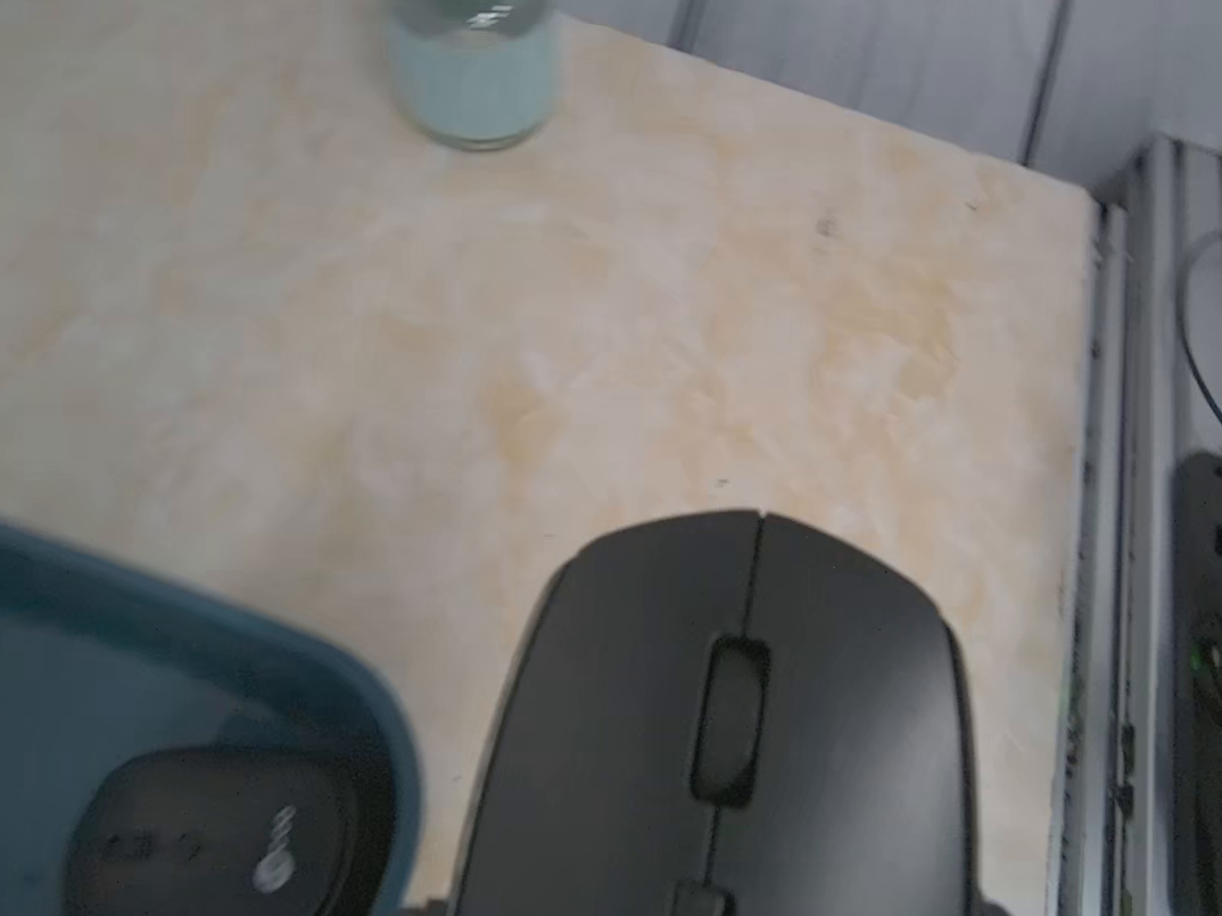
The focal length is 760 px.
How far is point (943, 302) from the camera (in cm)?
38.7
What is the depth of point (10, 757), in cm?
24.2
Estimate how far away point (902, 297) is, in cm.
38.3
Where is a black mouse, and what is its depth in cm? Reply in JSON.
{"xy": [716, 914], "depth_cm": 7.4}
